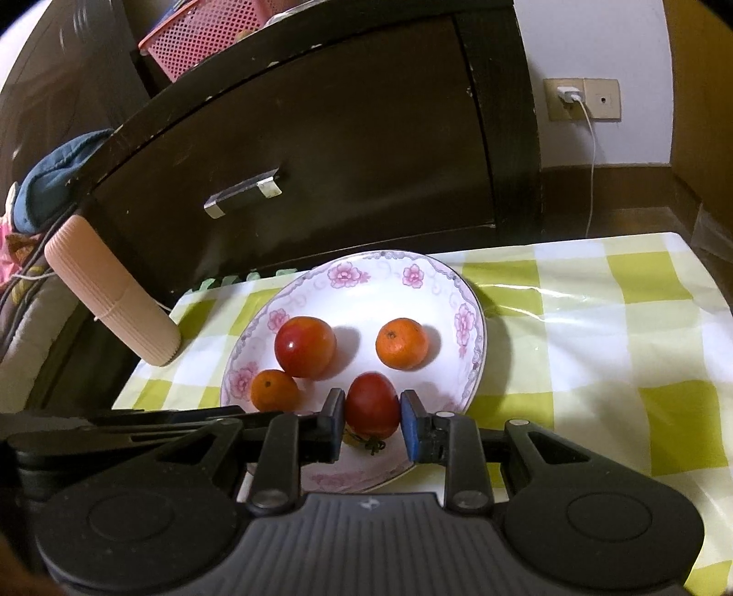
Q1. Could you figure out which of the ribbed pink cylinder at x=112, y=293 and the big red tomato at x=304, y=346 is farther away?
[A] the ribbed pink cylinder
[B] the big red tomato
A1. A

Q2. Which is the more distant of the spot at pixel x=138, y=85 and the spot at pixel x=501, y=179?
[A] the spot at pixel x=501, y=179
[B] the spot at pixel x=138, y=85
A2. B

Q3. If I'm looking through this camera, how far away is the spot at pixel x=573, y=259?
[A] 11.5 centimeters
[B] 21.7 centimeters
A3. B

